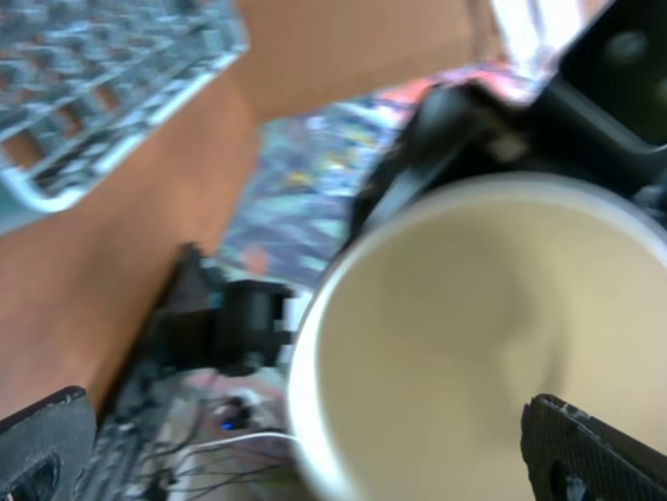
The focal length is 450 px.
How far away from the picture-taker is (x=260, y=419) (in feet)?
5.488

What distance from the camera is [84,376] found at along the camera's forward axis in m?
0.403

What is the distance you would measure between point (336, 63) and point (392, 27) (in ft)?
0.372

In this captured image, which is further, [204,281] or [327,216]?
[327,216]

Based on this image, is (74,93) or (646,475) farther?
(74,93)

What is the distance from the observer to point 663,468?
0.065m

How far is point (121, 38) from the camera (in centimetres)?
51.7

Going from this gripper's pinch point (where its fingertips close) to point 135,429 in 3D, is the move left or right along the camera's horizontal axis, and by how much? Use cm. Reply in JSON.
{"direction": "left", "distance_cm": 18.4}

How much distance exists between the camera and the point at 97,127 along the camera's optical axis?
0.457 metres

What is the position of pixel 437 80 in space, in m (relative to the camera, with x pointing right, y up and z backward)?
(0.185, 0.307, -0.824)

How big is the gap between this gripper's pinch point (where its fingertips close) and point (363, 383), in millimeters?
25

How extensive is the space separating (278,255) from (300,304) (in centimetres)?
72.2

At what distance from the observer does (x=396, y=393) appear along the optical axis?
11.9cm

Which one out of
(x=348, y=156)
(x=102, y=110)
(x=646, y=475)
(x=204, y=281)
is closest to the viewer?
(x=646, y=475)

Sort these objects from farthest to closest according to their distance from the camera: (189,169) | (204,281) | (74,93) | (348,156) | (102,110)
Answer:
1. (348,156)
2. (189,169)
3. (204,281)
4. (102,110)
5. (74,93)

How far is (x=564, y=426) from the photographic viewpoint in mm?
83

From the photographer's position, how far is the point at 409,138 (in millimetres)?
149

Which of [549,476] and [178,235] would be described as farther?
[178,235]

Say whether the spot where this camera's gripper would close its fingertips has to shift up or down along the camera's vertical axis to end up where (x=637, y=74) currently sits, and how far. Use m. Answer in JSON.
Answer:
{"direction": "up", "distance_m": 0.084}

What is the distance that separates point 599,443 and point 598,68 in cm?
11.3

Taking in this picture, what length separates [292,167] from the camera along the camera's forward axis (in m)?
0.984

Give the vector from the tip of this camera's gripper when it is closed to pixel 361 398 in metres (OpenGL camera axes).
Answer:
(0.013, -0.004, -0.021)

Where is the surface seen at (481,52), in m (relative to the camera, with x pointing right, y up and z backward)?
(0.253, 0.341, -0.789)

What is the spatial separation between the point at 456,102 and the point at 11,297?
0.372 m

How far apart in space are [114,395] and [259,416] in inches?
52.54

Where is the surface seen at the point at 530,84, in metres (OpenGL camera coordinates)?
(0.348, 0.295, -0.818)

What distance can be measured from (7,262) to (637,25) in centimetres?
42.3
